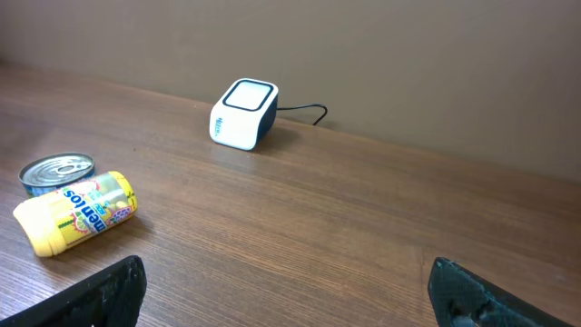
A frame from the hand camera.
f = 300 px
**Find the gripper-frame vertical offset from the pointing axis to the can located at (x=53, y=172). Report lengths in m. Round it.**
down 0.08 metres

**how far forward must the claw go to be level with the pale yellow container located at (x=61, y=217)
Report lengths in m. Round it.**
approx. 0.15 metres

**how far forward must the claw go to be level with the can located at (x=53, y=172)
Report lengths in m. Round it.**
approx. 0.24 metres

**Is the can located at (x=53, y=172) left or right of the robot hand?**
left

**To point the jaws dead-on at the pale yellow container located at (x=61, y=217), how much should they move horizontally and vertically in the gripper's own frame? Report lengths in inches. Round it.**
left 8 inches / down 3 inches

